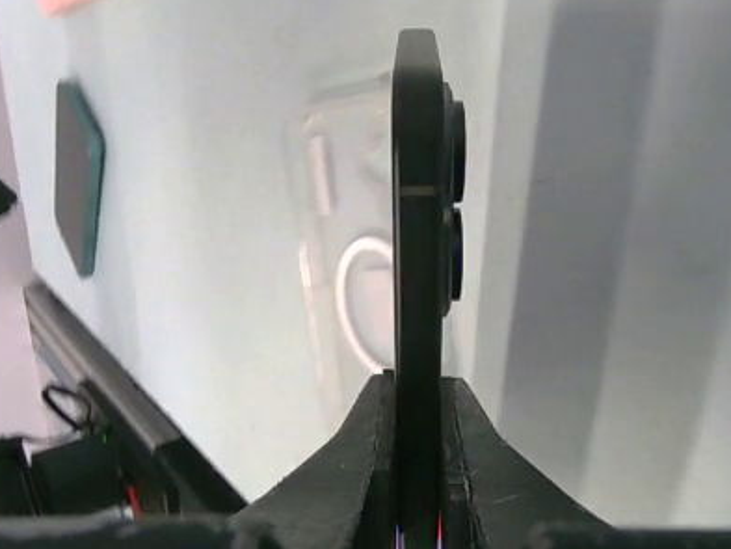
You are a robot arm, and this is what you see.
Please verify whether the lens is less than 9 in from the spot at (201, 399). No
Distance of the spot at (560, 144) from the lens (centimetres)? Approximately 18.8 cm
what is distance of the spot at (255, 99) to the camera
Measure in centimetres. Approximately 31.7 cm
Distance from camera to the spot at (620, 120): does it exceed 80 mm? Yes
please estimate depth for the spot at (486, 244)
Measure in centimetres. Approximately 21.7 cm
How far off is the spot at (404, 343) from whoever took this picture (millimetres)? Approximately 116 mm
